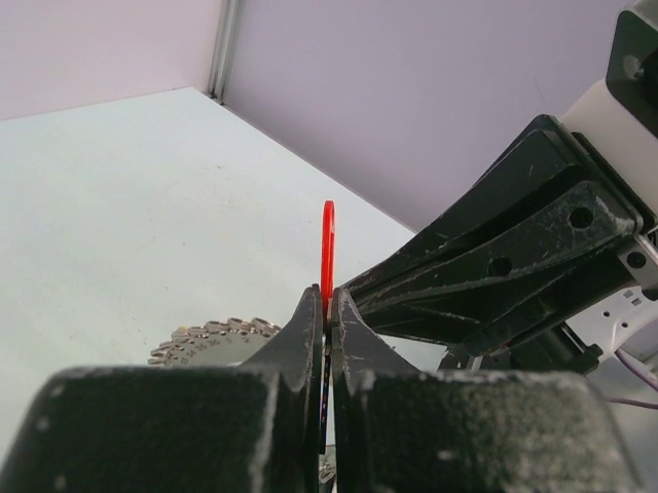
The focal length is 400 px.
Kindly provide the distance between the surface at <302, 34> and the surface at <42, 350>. 689 millimetres.
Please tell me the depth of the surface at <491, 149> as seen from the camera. 708 millimetres.
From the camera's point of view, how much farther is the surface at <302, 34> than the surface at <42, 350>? 403 millimetres.
